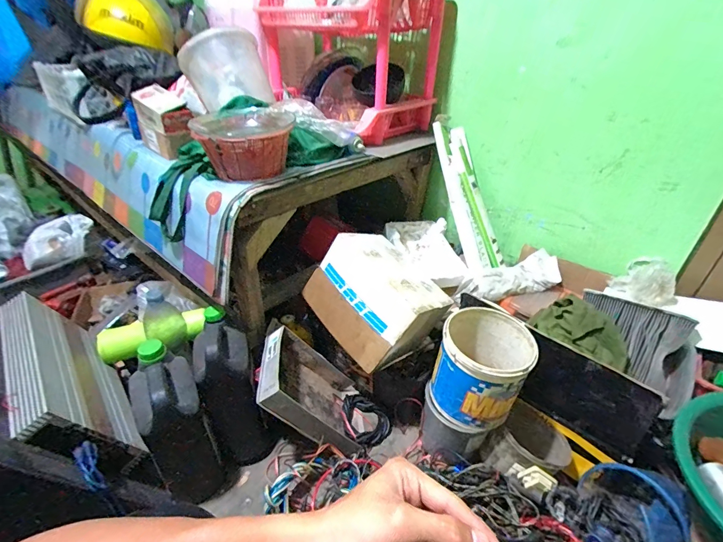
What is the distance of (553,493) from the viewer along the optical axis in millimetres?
728

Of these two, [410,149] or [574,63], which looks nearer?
[574,63]

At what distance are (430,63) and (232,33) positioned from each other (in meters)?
0.54

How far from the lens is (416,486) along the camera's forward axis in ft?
0.88

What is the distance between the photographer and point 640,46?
0.75 m

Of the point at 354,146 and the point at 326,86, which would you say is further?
the point at 326,86

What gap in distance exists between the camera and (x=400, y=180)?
110.3 centimetres

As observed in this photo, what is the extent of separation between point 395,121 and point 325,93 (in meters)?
0.23

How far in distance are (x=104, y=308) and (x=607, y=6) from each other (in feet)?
5.49

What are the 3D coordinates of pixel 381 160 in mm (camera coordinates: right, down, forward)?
(53, -300, 972)

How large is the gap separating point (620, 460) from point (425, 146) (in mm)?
895

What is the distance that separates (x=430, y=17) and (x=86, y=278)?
4.709 feet

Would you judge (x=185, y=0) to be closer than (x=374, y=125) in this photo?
No

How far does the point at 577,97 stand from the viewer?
0.85 metres

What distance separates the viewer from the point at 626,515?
737mm

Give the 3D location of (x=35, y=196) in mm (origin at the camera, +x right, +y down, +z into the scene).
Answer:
(-1942, -447, 2142)

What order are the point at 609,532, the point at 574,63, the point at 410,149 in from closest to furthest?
1. the point at 609,532
2. the point at 574,63
3. the point at 410,149

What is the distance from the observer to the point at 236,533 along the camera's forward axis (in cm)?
25.2

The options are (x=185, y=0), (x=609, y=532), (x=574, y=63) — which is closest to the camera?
(x=609, y=532)

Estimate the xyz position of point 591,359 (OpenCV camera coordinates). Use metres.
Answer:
(0.461, 0.178, 0.721)

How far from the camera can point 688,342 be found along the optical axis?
2.438 feet

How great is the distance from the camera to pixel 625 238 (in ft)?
2.98

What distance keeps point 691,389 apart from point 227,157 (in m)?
1.03
